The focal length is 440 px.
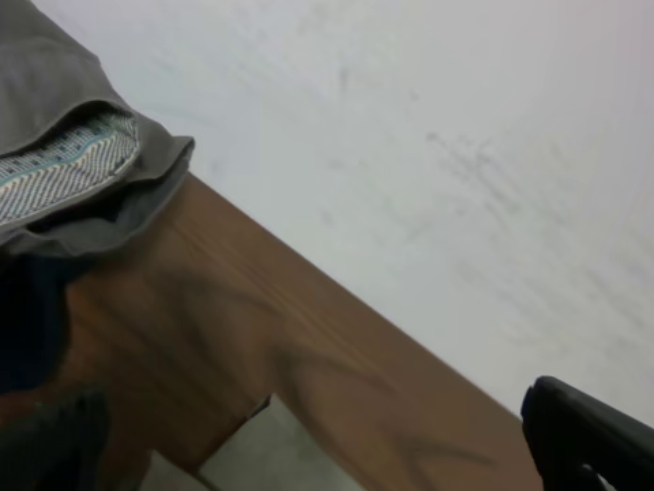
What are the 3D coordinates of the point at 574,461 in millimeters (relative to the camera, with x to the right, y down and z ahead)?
(45, 40, 81)

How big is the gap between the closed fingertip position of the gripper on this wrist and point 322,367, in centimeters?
22.2

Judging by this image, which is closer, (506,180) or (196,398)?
(196,398)

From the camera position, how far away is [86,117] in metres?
0.195

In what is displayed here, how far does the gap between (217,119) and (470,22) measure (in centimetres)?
18.0

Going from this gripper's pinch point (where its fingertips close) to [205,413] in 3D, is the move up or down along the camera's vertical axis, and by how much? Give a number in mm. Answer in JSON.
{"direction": "down", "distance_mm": 58}

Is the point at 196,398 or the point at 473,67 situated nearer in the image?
the point at 196,398

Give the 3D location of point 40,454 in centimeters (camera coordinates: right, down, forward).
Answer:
(-4.8, 3.5, 7.2)

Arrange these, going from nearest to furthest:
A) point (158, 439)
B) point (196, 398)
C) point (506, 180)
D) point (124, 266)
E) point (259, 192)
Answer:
point (158, 439) → point (196, 398) → point (124, 266) → point (506, 180) → point (259, 192)

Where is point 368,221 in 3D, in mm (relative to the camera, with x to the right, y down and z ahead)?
(31, -18, 339)

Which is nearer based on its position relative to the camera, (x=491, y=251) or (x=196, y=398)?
(x=196, y=398)

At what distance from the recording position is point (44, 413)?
7.4 centimetres

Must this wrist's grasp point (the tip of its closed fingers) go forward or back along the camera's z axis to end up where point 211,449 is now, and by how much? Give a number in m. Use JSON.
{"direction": "forward", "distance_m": 0.134}

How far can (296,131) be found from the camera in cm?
31.3

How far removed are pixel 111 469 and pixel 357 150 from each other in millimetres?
235

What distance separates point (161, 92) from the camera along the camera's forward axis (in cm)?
32.0

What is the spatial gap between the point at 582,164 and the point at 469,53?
0.100 meters

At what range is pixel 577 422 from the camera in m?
0.079

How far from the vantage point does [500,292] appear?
345mm

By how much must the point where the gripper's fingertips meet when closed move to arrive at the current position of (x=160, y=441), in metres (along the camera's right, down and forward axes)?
(-0.080, 0.063, 0.121)

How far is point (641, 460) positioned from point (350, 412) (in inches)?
10.01

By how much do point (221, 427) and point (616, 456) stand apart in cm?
21.0

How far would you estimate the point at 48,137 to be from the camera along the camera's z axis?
0.184 m

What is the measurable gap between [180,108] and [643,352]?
0.398 metres

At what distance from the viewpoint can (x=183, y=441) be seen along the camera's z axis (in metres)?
0.223

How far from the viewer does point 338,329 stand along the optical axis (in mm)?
345

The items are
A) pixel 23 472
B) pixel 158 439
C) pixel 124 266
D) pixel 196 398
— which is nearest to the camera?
pixel 23 472
